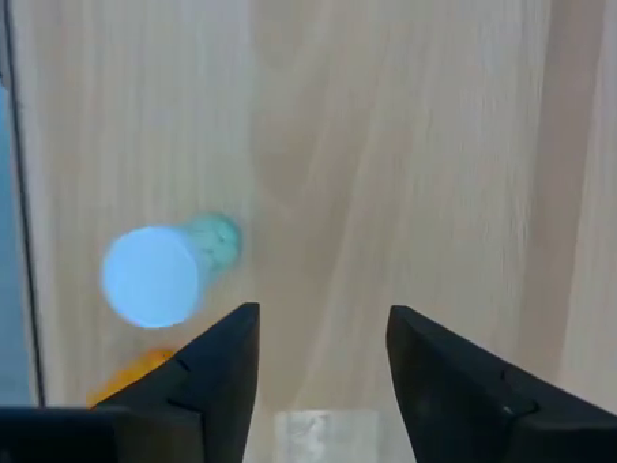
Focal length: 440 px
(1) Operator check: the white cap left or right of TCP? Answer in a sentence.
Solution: The white cap is positioned to the gripper's left.
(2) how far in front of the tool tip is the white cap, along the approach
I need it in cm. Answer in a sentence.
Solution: To be level with the white cap, the gripper must still advance 1.1 centimeters.
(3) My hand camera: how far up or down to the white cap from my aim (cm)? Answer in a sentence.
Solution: In the tool frame, the up-or-down offset from the tool line to the white cap is 0.9 centimeters up.
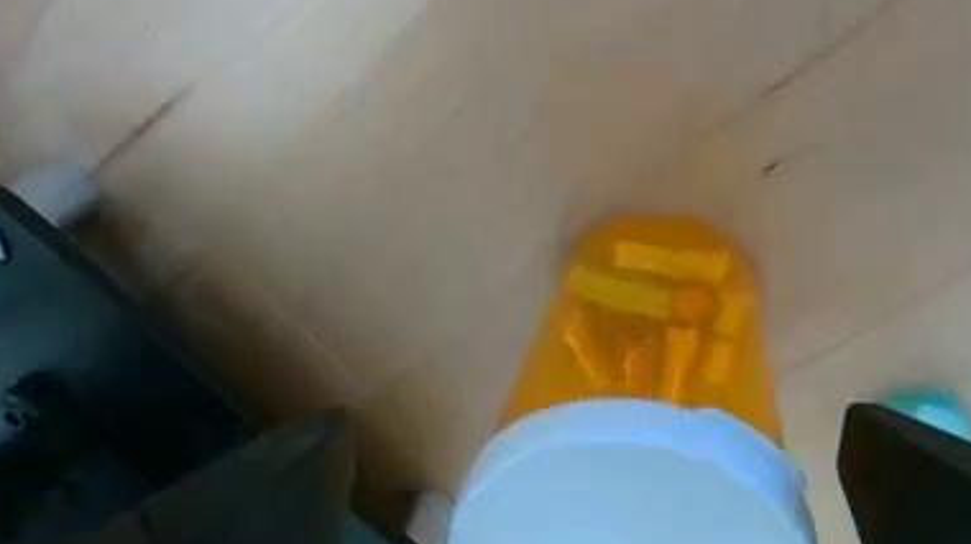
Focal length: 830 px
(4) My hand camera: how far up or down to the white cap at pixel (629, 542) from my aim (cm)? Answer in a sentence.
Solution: In the tool frame, the up-or-down offset from the tool line to the white cap at pixel (629, 542) is 0.7 centimeters down.
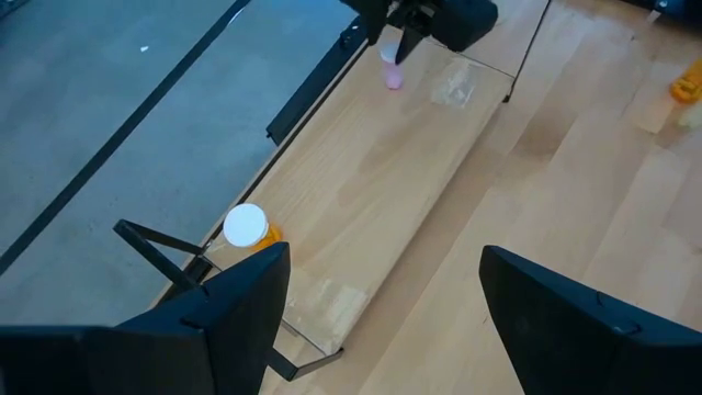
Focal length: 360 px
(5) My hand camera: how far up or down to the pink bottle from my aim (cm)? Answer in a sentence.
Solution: In the tool frame, the up-or-down offset from the tool line to the pink bottle is 8.1 centimeters up.
